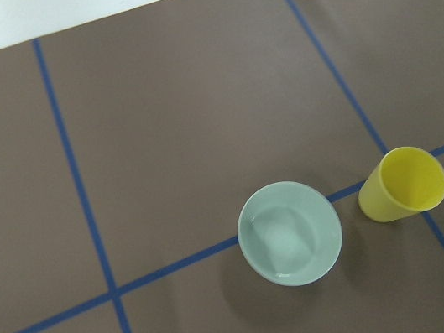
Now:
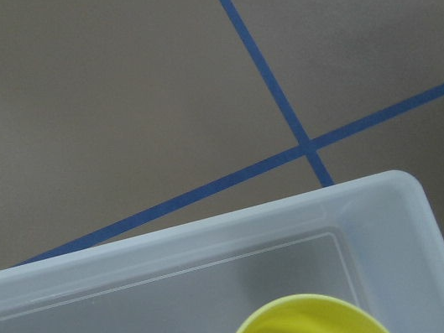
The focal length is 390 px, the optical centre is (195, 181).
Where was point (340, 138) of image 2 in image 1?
[138, 285]
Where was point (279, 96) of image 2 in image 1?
[100, 252]
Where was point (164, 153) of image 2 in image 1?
[10, 295]
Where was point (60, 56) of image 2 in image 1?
out of view
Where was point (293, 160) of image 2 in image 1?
[102, 302]
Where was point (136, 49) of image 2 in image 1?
[3, 212]
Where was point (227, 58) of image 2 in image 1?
[67, 220]
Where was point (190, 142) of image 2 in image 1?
[30, 287]
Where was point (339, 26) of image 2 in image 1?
[152, 196]
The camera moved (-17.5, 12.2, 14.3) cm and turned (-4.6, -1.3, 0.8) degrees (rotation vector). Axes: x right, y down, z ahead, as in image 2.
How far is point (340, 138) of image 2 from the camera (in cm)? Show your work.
In image 1: (138, 285)
Lens distortion: small
Corrected for the turn = (138, 285) rotated by (4.6, 1.3, -0.8) degrees = (149, 253)
Parallax in x = 149 - 340 = -191 px
Pixels from centre = 149 - 195 = -46 px
Depth = (focal length * move right - pixels from centre * move ahead) / parallax = (390 * (-17.5) - (-46) * 14.3) / (-191) = (-6825 - (-657.8)) / (-191) = -6167.2 / (-191) = 32.3 cm
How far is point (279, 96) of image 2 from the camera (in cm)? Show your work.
In image 1: (100, 252)
Lens distortion: small
Corrected for the turn = (100, 252) rotated by (4.6, 1.3, -0.8) degrees = (111, 221)
Parallax in x = 111 - 279 = -168 px
Pixels from centre = 111 - 195 = -84 px
Depth = (focal length * move right - pixels from centre * move ahead) / parallax = (390 * (-17.5) - (-84) * 14.3) / (-168) = (-6825 - (-1201.2)) / (-168) = -5623.8 / (-168) = 33.5 cm
